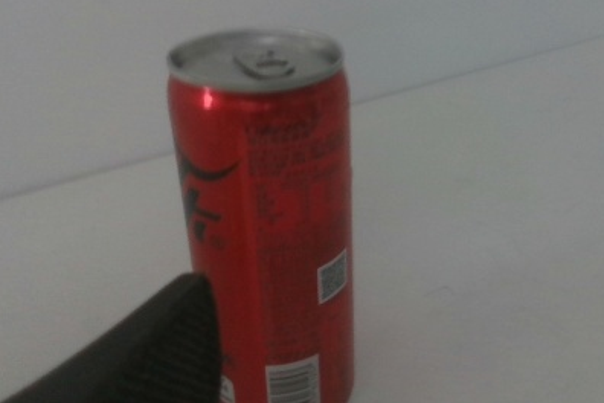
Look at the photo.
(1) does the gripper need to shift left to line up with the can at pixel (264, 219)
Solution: yep
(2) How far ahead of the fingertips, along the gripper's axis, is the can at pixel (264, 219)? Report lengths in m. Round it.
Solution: 0.09 m
